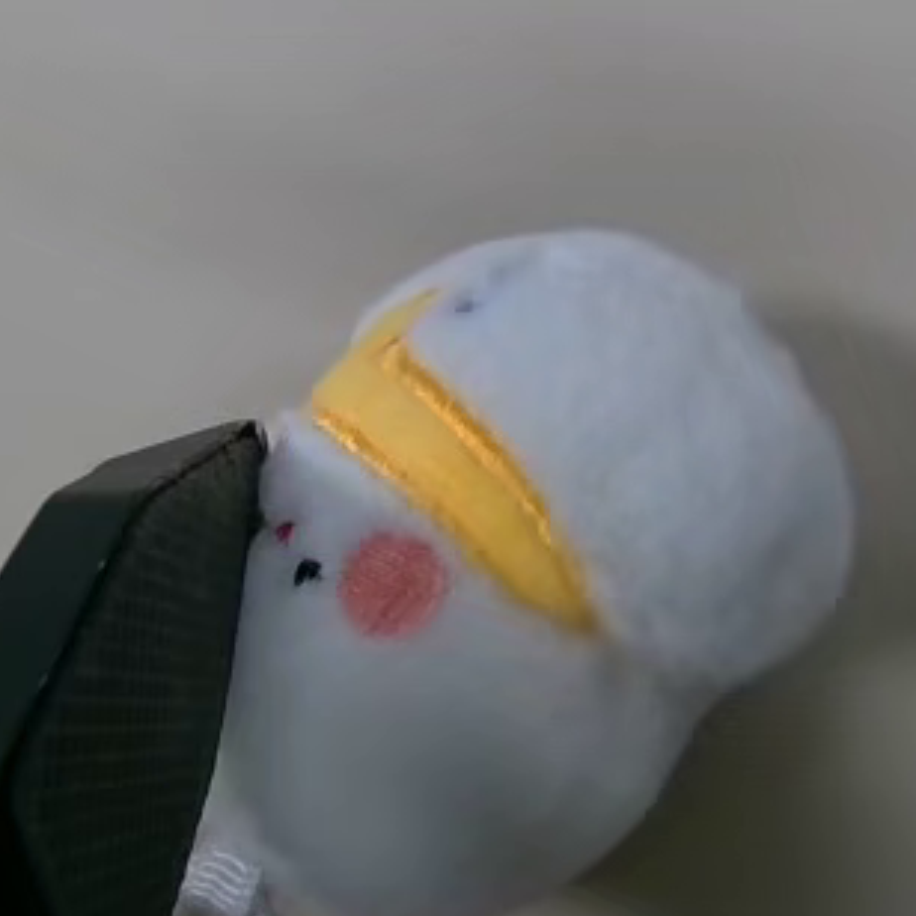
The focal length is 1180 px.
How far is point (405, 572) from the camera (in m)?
0.095
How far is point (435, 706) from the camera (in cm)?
9.4
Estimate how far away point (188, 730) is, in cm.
8.1
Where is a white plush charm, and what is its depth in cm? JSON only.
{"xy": [560, 510], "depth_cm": 9.4}
